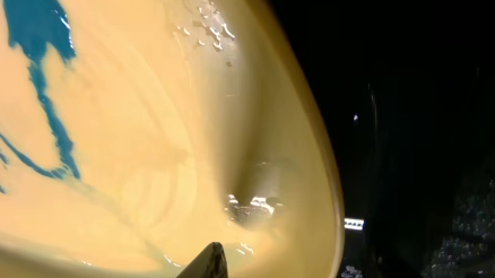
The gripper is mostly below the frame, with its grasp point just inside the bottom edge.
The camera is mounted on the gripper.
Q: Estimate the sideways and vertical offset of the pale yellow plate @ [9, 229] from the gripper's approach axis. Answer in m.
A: 0.107 m to the left, 0.021 m down
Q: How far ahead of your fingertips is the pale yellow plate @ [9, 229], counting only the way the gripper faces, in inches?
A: 1.6 in
